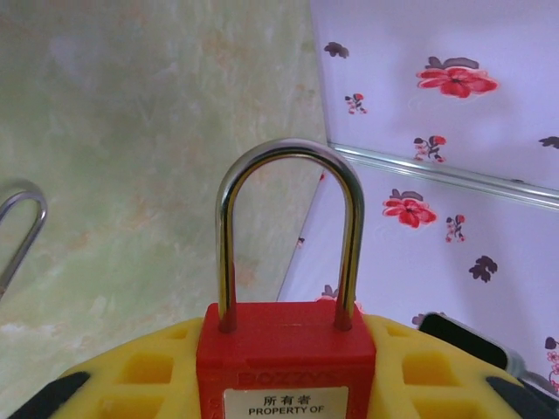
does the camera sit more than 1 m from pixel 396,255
No
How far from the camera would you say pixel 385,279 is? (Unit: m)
0.750 m
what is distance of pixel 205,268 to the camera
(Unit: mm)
382 mm
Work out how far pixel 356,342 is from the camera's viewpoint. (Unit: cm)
7.4 cm
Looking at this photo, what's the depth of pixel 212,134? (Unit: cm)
32.3 cm
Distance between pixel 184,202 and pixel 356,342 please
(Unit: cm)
25.8 cm
